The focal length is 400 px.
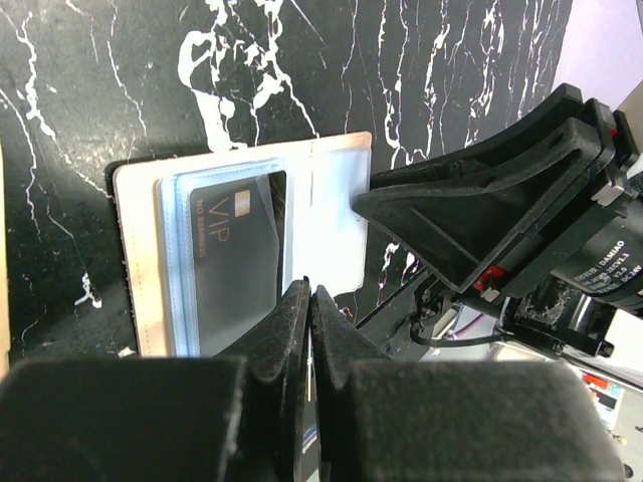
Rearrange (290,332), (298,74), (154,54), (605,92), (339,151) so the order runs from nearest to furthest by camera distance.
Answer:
1. (290,332)
2. (154,54)
3. (298,74)
4. (339,151)
5. (605,92)

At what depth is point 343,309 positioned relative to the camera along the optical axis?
11.49 inches

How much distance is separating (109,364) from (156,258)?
0.132m

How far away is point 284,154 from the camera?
0.194m

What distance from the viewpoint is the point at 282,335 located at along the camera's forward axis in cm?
9.4

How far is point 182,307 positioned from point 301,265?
0.248ft

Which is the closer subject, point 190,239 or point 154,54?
point 154,54

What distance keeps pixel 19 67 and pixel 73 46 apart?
0.017 meters

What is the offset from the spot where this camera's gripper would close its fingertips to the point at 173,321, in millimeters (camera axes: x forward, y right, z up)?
(24, -60, -15)

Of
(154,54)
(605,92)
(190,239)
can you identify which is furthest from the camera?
(605,92)

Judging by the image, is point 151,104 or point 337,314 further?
point 151,104

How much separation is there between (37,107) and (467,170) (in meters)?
0.199

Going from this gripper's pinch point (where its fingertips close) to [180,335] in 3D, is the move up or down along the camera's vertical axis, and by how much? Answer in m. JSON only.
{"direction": "down", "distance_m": 0.023}

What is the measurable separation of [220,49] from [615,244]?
193 mm

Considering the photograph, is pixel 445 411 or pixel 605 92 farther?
pixel 605 92

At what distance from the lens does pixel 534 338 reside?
0.374 m

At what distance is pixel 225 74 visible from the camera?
6.33 inches

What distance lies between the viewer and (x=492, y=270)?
0.212 metres

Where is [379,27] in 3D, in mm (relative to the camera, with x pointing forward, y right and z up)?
(223, 37, 123)

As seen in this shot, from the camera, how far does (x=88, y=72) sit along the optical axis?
0.125m

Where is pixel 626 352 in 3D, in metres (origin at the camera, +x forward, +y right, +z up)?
(0.341, 0.274, -0.096)

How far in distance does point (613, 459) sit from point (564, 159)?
0.163m

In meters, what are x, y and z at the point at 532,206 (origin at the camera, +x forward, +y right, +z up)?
(0.174, 0.098, 0.017)

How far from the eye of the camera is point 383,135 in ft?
0.852

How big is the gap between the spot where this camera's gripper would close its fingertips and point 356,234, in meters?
0.112

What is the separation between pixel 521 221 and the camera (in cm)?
18.0

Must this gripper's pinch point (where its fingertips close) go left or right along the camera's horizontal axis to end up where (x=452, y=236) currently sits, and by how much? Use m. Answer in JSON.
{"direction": "right", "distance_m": 0.077}
